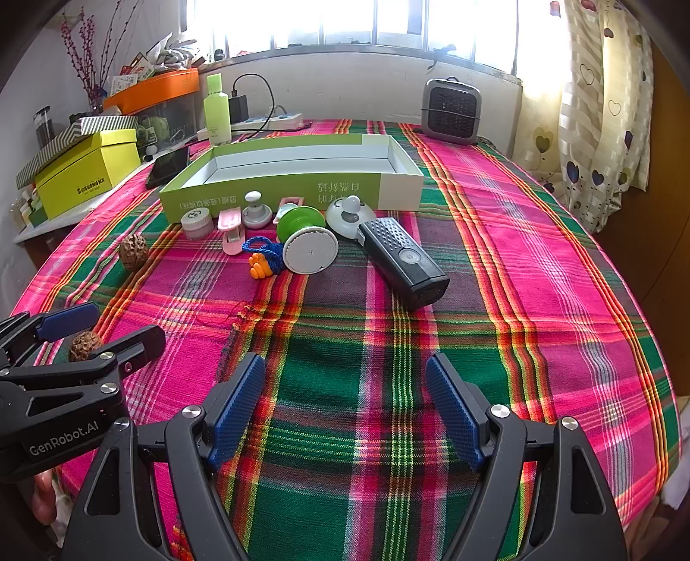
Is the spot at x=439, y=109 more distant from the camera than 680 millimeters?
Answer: no
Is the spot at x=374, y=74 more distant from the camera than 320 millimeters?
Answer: yes
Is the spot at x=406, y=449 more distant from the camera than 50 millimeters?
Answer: yes
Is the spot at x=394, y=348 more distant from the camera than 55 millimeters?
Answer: yes
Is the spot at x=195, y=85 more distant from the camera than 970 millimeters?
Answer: no
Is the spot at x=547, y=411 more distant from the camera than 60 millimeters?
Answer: yes
